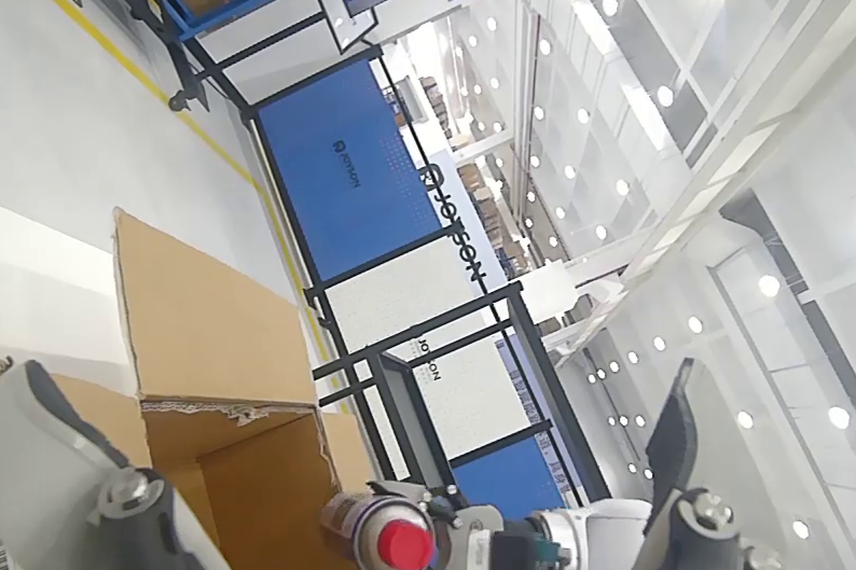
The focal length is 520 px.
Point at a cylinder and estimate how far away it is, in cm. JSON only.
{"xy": [386, 533], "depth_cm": 37.3}
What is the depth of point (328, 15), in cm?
279.8
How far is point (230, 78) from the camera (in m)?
3.520
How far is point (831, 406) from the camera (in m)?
4.906
